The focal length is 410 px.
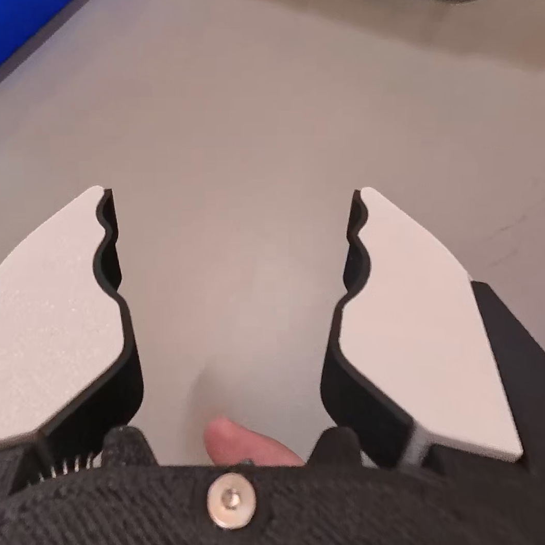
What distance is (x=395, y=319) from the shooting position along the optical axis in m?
0.08

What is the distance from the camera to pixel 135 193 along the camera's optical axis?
0.919ft

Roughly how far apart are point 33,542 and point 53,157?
31.4 centimetres

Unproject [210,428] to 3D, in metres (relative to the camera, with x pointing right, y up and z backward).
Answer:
(-0.033, -0.075, -0.218)

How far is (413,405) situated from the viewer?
2.80 inches

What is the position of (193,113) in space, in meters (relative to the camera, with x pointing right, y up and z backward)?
(-0.062, 0.125, -0.303)

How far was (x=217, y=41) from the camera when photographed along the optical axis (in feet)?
1.09

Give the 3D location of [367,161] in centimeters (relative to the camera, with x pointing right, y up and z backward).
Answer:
(6.1, 7.5, -27.3)

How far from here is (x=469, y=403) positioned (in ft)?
0.24

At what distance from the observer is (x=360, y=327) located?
0.08 metres

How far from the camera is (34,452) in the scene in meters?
0.06

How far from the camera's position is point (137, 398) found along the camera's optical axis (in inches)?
3.19

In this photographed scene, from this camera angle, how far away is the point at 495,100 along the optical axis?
0.922 ft

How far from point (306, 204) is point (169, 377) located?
131mm
